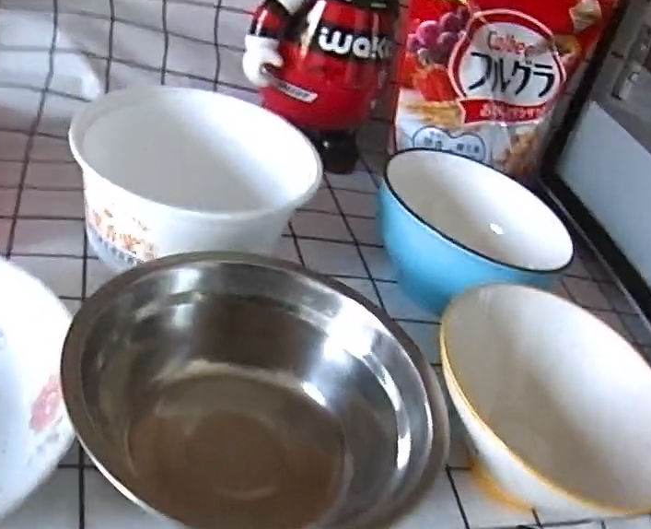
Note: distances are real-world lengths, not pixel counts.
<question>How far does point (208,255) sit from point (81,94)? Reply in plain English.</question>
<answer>Roughly 246 mm in a straight line.</answer>
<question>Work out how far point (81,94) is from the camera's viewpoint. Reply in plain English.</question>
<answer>The camera is 507 mm from point (81,94).</answer>
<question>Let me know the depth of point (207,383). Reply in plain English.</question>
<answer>I'd estimate 344 mm.</answer>
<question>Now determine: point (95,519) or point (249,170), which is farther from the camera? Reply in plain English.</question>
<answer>Point (249,170), it's more distant.</answer>
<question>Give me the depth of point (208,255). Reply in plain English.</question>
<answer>Maybe 343 mm.</answer>
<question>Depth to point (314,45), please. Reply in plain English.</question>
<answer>Point (314,45) sits about 496 mm away.</answer>
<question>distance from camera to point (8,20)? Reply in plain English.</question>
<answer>479 mm.</answer>
